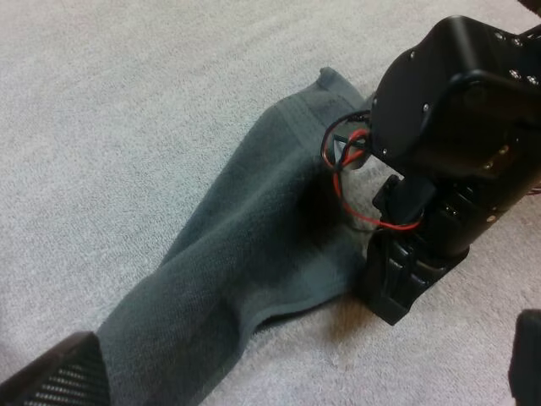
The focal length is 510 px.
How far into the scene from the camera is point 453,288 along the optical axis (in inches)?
16.38

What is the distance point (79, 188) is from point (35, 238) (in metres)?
0.052

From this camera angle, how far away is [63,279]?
1.246 ft

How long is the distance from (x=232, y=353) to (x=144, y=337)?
0.213ft

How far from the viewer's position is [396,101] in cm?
24.9

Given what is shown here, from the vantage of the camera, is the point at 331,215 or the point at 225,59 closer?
the point at 331,215

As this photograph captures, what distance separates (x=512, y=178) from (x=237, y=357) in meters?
0.213

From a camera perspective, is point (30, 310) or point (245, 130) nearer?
point (30, 310)

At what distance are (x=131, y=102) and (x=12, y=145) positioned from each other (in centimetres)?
10.4

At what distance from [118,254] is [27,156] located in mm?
119

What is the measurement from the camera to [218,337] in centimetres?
34.5

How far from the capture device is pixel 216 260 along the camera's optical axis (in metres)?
0.348

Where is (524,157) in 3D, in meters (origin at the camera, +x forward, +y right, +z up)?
(0.231, 0.108, 0.024)

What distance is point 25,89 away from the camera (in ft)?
1.506

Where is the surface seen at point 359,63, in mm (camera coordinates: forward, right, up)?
(525, 79, 151)

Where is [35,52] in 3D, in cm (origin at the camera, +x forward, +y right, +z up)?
(48.1, -22.8, 14.8)

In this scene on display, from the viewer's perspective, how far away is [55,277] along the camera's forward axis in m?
0.380

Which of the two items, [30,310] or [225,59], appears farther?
[225,59]

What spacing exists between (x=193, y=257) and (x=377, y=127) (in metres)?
0.156

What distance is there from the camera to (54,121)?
447 mm

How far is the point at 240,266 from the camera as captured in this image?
14.02 inches
